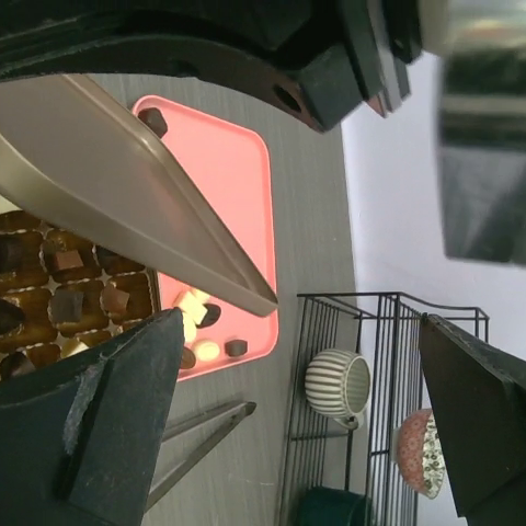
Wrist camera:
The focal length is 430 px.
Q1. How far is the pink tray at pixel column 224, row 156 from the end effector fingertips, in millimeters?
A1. It measures 441 millimeters.

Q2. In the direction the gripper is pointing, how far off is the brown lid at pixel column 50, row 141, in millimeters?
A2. It's 57 millimeters.

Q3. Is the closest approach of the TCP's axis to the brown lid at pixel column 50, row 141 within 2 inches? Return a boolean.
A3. False

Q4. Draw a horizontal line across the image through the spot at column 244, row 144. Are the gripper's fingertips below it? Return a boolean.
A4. True.

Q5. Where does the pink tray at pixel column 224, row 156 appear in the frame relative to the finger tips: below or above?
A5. In the frame, the pink tray at pixel column 224, row 156 is above the finger tips.

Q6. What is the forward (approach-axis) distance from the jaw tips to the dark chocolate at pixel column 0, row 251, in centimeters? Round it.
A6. 12 centimeters along the approach axis.

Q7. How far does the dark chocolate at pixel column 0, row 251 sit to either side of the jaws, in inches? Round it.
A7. 9 inches left, roughly.

